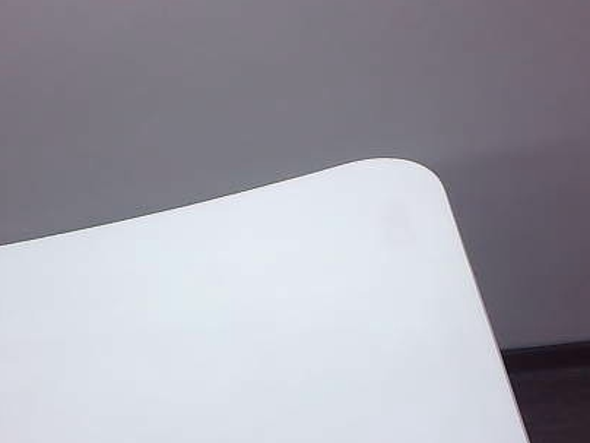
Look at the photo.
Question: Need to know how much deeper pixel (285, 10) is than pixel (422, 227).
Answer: 30.0 centimetres.

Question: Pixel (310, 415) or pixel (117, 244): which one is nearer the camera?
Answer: Pixel (310, 415).

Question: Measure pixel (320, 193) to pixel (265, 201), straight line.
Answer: 4.1 centimetres.

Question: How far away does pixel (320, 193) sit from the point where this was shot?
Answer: 47.9 centimetres.

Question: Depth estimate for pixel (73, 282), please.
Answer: 45.4 centimetres.

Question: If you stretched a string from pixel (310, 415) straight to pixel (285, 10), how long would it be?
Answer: 51.5 centimetres.

